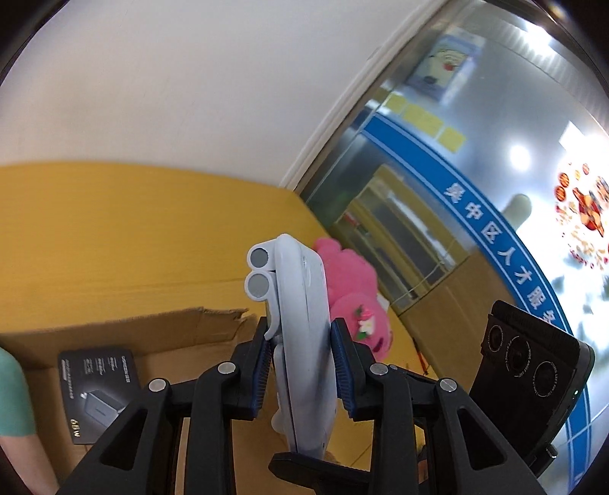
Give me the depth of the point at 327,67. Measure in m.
0.518 m

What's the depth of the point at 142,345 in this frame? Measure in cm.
21.6 cm

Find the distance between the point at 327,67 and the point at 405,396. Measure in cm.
77.5 cm

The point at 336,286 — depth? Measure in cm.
48.4 cm

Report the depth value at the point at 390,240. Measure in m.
0.722 m

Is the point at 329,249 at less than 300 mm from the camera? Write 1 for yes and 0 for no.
0

